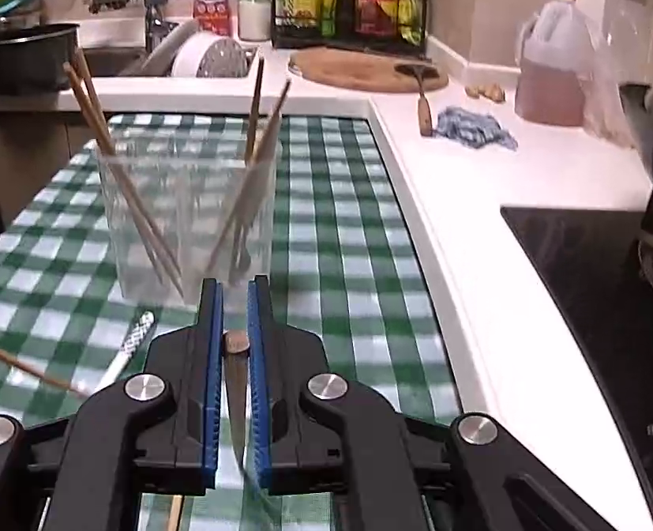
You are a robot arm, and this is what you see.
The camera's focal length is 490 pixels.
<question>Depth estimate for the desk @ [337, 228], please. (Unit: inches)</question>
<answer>It's about 22.7 in away.</answer>
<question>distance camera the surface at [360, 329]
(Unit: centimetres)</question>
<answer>44.3 cm, roughly.</answer>
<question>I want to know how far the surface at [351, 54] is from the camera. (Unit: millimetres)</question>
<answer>Roughly 1061 mm from the viewpoint.</answer>
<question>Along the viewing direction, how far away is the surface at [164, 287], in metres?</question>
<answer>Around 0.431 m.</answer>
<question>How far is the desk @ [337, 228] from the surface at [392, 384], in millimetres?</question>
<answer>roughly 238 mm</answer>
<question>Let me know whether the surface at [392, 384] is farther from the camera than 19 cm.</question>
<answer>Yep.</answer>
